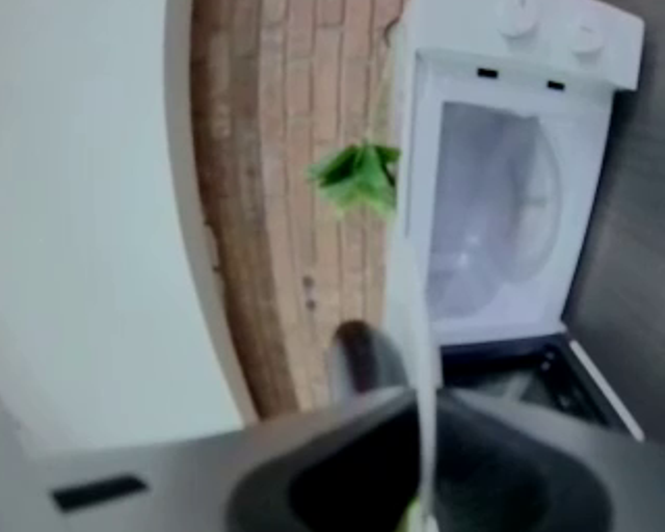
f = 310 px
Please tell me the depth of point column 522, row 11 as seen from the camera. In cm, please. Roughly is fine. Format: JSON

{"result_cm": 18}

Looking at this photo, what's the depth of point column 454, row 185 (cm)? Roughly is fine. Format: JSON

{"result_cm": 54}

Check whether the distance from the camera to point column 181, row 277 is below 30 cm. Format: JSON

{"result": false}

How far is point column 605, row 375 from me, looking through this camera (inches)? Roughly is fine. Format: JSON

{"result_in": 11}

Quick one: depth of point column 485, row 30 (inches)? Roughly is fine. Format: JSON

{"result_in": 8}

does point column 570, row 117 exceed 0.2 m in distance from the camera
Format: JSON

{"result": true}

